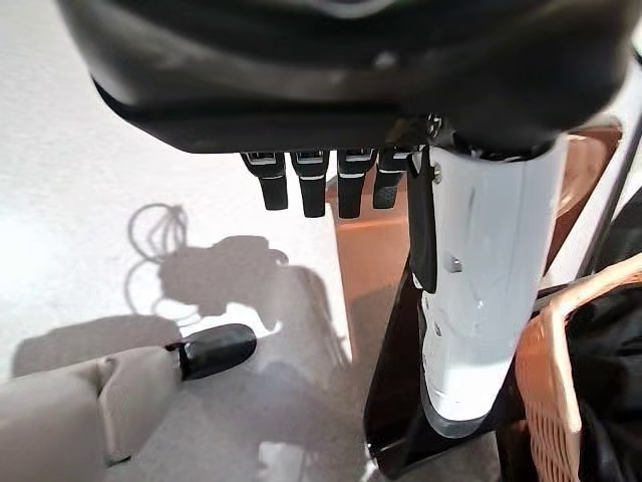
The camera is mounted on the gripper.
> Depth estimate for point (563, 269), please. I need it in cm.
76.8
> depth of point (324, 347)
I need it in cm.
52.7
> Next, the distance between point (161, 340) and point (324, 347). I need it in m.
0.241
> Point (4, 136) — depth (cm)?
45.5
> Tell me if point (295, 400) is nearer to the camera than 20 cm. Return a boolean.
false
